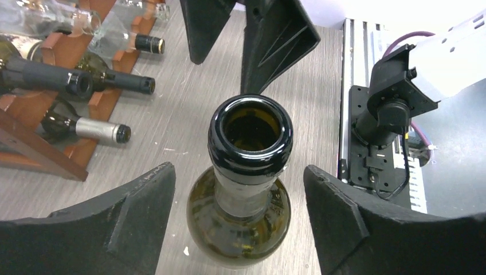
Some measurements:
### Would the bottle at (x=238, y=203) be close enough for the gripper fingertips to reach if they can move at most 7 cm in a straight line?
Yes.

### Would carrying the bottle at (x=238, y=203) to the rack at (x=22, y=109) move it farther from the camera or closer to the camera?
Farther.

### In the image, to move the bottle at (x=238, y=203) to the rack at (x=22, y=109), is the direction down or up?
Up.

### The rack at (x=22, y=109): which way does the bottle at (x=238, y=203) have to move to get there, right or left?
Left.

